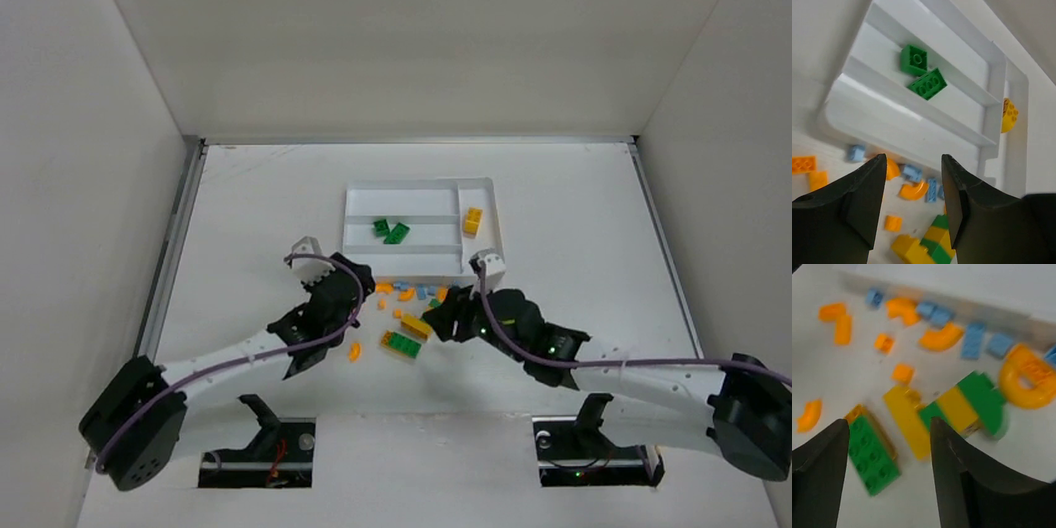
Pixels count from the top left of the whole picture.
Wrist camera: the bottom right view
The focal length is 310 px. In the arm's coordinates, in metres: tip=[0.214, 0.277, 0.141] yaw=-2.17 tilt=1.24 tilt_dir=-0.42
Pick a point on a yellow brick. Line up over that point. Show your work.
Yellow brick: pixel (908, 421)
Going straight down, the gripper lands at: (960, 449)
Error right in the picture: about -0.031 m
Error up in the picture: about 0.021 m
Picture right, in the arm's axes = (cos(yaw), sin(yaw)) = (cos(-2.17), sin(-2.17)) = (-0.564, -0.826)
Picture up, in the arm's axes = (-sin(yaw), cos(yaw)) = (0.826, -0.564)
Move = error right * picture right + error up * picture up = -0.031 * (-0.564, -0.826) + 0.021 * (0.826, -0.564) = (0.035, 0.014) m
Goal = tip + move = (0.214, 0.277) + (0.035, 0.014) = (0.249, 0.291) m
Length of the move = sqrt(0.035^2 + 0.014^2) = 0.038 m
Already lined up (within 0.02 m)? 0.038 >= 0.02, so no
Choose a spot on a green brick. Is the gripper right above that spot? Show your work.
Green brick: pixel (873, 454)
Going straight down, the gripper lands at: (960, 449)
Error right in the picture: about -0.067 m
Error up in the picture: about -0.002 m
Picture right, in the arm's axes = (cos(yaw), sin(yaw)) = (cos(-2.17), sin(-2.17)) = (-0.564, -0.826)
Picture up, in the arm's axes = (-sin(yaw), cos(yaw)) = (0.826, -0.564)
Move = error right * picture right + error up * picture up = -0.067 * (-0.564, -0.826) + (-0.002) * (0.826, -0.564) = (0.036, 0.056) m
Goal = tip + move = (0.214, 0.277) + (0.036, 0.056) = (0.250, 0.333) m
Length of the move = sqrt(0.036^2 + 0.056^2) = 0.067 m
Lined up (within 0.02 m)? 0.067 >= 0.02, so no
